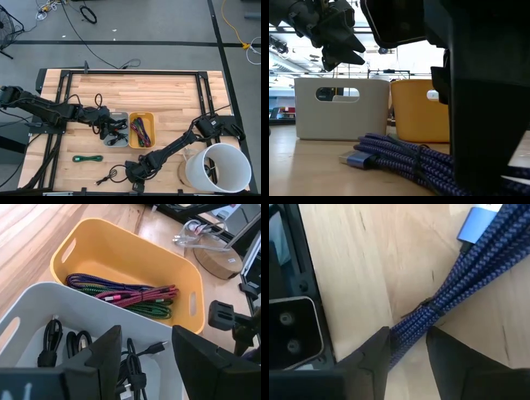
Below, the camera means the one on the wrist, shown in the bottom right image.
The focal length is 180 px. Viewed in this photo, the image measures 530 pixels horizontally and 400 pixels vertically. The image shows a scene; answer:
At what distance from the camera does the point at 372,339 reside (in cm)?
8.3

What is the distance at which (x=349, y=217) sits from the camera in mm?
107

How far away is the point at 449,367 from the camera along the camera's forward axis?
7.7 cm

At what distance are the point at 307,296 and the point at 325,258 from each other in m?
0.03

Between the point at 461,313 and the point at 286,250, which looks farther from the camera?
the point at 286,250

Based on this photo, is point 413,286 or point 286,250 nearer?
point 413,286

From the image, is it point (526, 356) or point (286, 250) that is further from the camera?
point (286, 250)

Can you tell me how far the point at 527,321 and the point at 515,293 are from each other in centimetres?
1.4

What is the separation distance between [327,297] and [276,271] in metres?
0.04

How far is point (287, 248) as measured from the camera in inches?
4.77

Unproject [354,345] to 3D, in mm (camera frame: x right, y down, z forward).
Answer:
(-31, 30, 119)

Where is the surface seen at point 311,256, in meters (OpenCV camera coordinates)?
(-0.061, -0.032, 0.120)

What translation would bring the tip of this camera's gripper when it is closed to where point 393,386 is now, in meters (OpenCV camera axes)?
(-0.011, 0.035, 0.004)

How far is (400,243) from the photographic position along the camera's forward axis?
9.9 centimetres

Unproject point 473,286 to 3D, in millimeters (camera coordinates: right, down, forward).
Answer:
(35, -7, 85)

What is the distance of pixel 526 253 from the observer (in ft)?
0.25

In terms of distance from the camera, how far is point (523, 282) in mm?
83

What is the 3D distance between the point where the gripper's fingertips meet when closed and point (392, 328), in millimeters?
13

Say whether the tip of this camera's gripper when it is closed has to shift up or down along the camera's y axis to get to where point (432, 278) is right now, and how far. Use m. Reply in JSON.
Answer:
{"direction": "up", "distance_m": 0.032}

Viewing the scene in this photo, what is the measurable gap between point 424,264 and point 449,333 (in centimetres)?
4.0

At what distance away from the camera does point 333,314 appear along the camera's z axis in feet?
0.40

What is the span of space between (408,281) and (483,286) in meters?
0.04

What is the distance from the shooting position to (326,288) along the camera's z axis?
120 millimetres

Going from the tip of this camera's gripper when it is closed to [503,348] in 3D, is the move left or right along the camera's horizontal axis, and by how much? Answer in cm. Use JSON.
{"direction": "right", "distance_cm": 4.6}

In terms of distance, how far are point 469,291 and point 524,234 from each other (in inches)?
1.27
